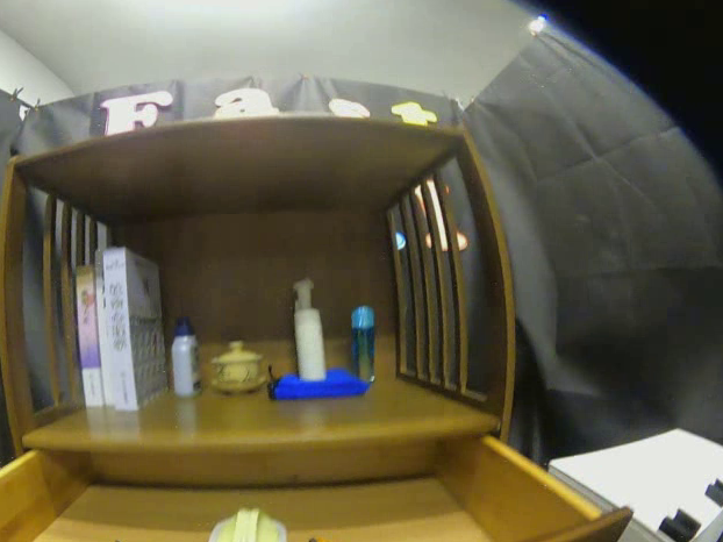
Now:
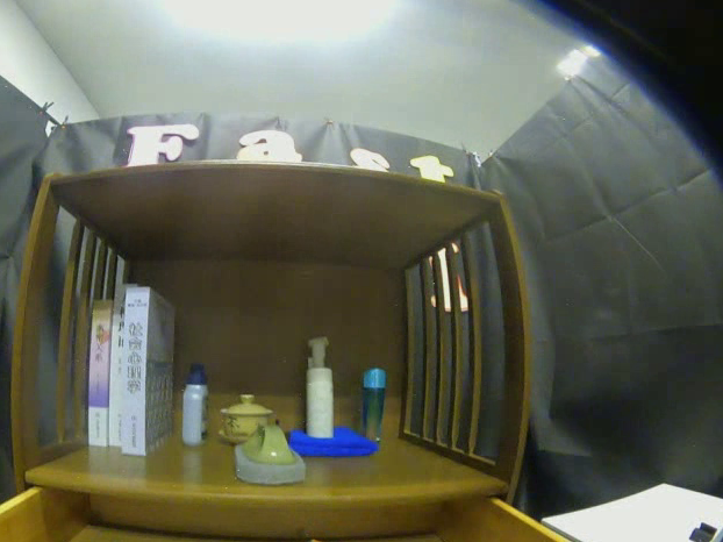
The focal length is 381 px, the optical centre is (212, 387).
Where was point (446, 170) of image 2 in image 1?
[429, 115]
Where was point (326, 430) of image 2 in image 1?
[318, 373]
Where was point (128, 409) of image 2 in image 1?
[117, 367]
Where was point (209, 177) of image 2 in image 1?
[176, 138]
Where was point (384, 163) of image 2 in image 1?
[364, 111]
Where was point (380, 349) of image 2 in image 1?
[368, 289]
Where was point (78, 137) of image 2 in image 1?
[53, 117]
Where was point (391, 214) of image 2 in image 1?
[362, 156]
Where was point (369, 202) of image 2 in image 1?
[338, 147]
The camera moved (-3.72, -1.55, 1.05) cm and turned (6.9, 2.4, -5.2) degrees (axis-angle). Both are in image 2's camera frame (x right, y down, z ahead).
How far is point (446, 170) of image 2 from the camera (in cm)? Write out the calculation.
In image 1: (429, 115)
Lens distortion: too large to triangulate
Depth: about 113.7 cm
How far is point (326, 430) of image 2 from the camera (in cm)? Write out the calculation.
In image 1: (318, 373)
Lens distortion: too large to triangulate
Depth: about 57.5 cm
